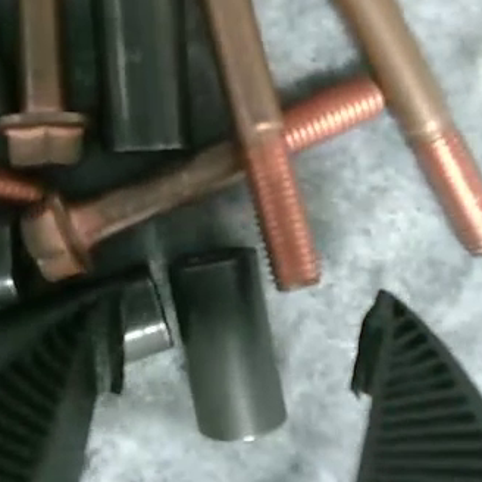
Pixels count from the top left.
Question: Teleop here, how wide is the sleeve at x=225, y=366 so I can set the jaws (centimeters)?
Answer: Approximately 1.7 centimeters.

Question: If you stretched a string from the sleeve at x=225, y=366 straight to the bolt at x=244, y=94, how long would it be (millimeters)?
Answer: Close to 51 millimeters.

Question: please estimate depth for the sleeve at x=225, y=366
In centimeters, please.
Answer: It's about 12.4 centimeters away.

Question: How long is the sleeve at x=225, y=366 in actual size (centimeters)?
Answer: 3.6 centimeters end to end.

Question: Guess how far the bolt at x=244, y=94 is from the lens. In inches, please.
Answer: 4.6 inches.

